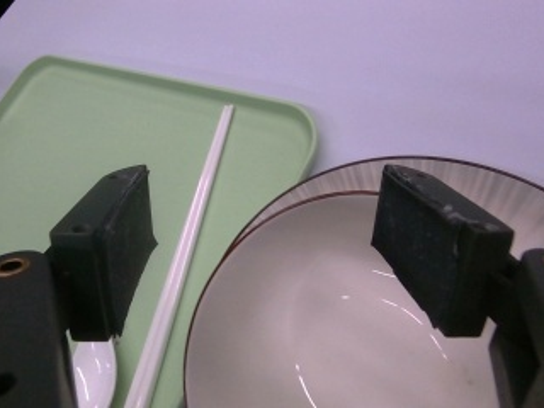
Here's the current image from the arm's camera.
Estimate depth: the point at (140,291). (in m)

Approximately 0.23 m

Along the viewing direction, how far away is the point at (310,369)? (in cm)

Approximately 16 cm

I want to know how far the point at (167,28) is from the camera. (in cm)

Approximately 35 cm

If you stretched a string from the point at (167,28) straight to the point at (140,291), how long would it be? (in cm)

Approximately 26 cm

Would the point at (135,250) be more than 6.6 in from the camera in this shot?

No

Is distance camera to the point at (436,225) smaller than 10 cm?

Yes

